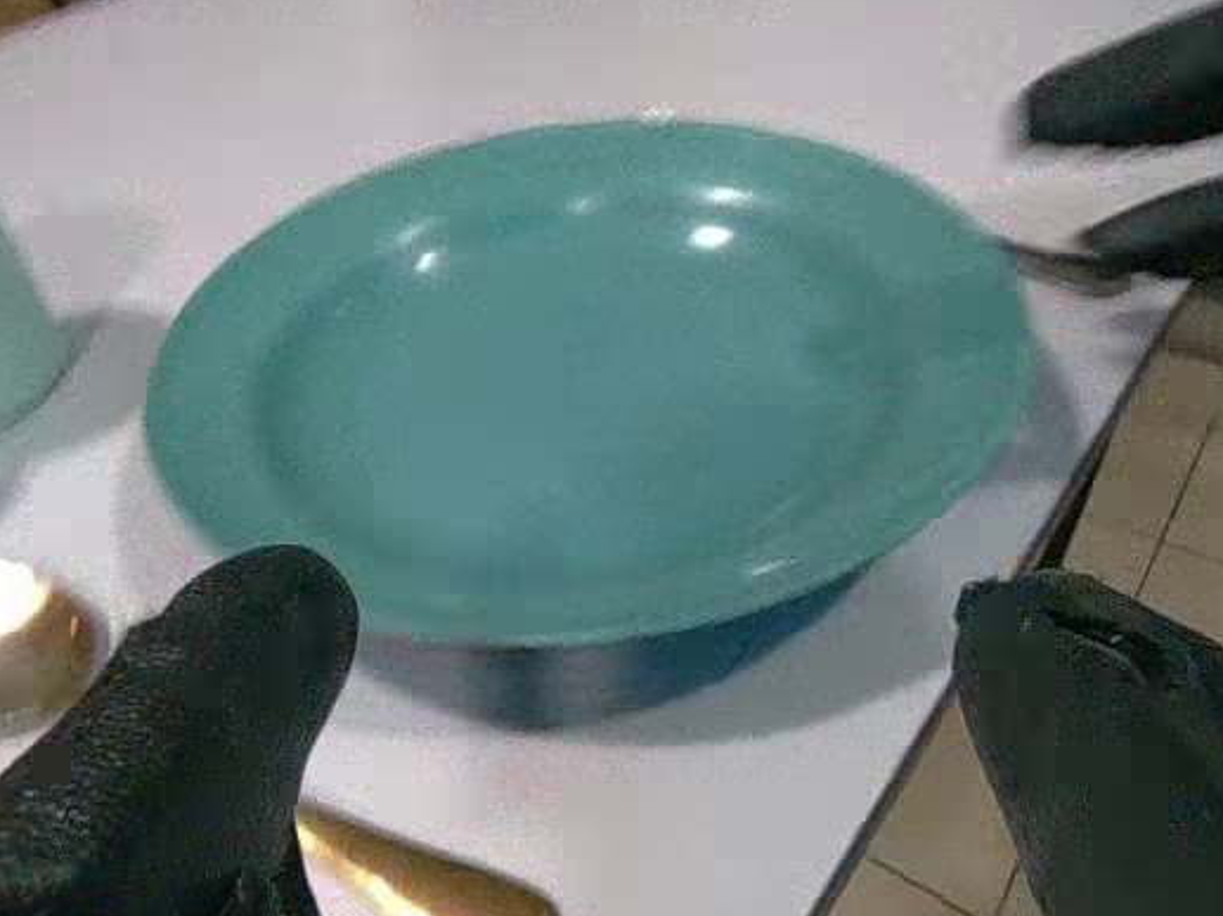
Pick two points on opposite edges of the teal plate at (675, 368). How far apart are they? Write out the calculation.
Real span ≈ 21.1 cm
Edges: (153, 453), (1019, 313)
Apparent span = √((1019 − 153)² + (453 − 313)²) = 877 px
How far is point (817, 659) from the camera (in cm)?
20.6
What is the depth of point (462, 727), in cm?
20.4
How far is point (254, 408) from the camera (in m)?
0.260
